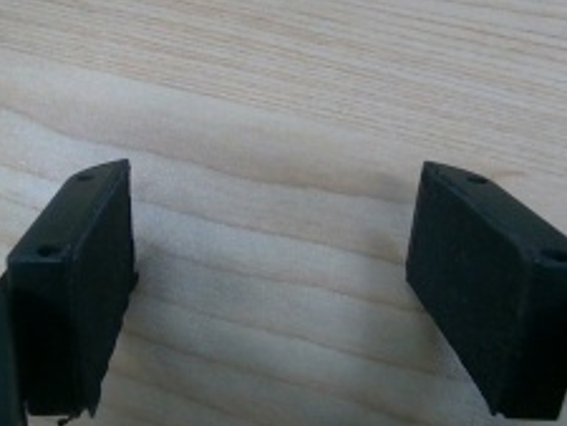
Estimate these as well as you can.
Input: Could you estimate how far pixel (555, 162) is from the camera?
Output: Roughly 13.2 centimeters from the viewpoint.
Input: Tell me how much more distant pixel (102, 11) is than pixel (97, 195).
Output: Roughly 6.5 centimeters.
Input: Depth estimate for pixel (419, 419), please.
Output: It's about 10.5 centimeters away.
Input: Is pixel (417, 122) more distant from the camera than 20 centimeters?
Output: No.
Input: What depth does the camera see pixel (165, 409) at?
Output: Close to 10.1 centimeters.
Input: What's the camera depth reading for pixel (268, 351)?
Output: Close to 10.7 centimeters.
Input: How far is pixel (165, 409) from pixel (417, 122)?
Output: Straight line: 8.6 centimeters.
